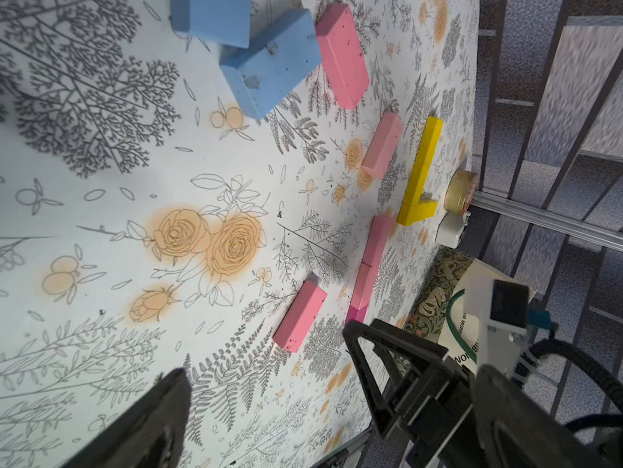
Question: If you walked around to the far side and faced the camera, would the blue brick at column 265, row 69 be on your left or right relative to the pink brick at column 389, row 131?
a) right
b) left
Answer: a

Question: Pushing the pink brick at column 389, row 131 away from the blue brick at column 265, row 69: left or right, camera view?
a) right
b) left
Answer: a

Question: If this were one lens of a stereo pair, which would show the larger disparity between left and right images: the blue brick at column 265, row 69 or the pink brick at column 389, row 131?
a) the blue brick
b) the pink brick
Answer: a

